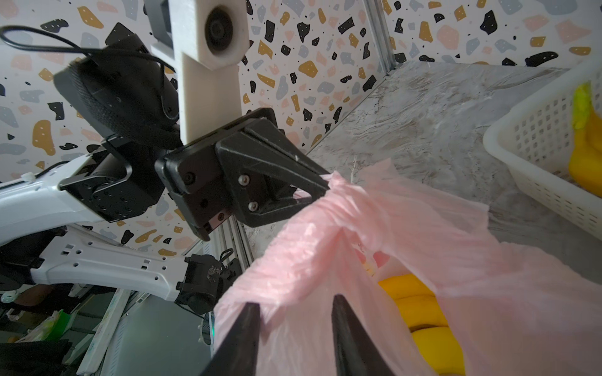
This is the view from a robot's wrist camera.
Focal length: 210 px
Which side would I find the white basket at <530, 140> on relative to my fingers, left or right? Right
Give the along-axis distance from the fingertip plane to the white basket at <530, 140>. 22.3 cm
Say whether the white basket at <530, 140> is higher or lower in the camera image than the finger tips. Higher
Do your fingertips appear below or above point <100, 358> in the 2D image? Above
